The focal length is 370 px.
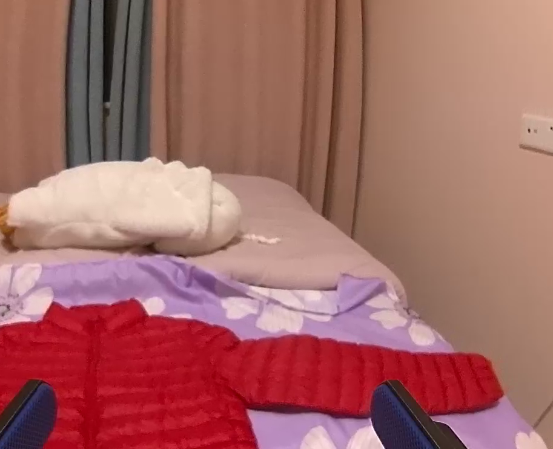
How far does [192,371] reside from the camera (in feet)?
1.472

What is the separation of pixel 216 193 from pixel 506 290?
824mm

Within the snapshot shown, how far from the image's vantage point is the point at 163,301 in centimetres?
67.2

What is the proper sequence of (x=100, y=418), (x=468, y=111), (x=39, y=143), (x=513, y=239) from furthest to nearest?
1. (x=39, y=143)
2. (x=468, y=111)
3. (x=513, y=239)
4. (x=100, y=418)

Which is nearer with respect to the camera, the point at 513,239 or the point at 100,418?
the point at 100,418

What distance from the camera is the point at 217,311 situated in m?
0.660

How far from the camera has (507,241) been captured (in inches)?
35.44

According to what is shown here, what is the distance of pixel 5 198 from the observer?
1138mm

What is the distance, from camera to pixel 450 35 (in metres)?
1.036

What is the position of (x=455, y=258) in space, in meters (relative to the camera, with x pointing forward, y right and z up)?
(1.106, 0.585, -0.092)

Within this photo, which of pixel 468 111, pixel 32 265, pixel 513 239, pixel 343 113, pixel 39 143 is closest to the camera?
pixel 32 265

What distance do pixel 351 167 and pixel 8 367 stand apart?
1501mm

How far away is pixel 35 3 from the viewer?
1082mm

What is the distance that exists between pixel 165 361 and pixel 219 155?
1.103 metres

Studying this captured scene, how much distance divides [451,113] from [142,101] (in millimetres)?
1115

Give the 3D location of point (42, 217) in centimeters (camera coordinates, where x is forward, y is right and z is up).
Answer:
(70.8, -51.4, 3.0)

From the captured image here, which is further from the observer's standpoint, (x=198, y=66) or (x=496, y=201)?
(x=198, y=66)

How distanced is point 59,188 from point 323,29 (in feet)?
4.085

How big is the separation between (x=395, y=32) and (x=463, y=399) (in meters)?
1.357

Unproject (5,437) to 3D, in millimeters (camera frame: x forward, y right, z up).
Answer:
(62, -66, -51)

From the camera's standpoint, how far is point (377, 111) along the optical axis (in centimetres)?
149.5

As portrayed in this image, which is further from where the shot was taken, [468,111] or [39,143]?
[39,143]

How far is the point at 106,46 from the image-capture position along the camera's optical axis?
124.2 centimetres
